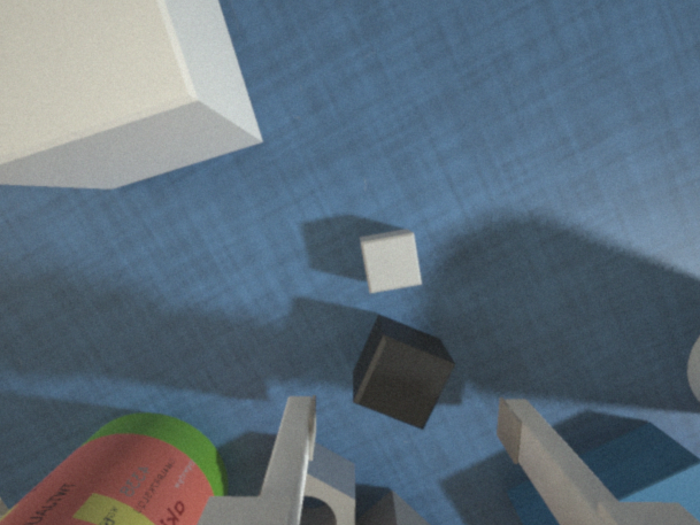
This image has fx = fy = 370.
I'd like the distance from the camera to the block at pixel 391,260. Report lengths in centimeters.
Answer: 13.1 centimeters
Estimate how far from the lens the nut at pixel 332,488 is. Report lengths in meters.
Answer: 0.145 meters
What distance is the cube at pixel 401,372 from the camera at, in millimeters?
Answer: 129 millimeters
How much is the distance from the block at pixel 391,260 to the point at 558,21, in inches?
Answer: 4.2 inches
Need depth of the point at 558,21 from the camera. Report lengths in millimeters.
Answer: 136 millimeters
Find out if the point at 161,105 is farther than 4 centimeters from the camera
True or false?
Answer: true
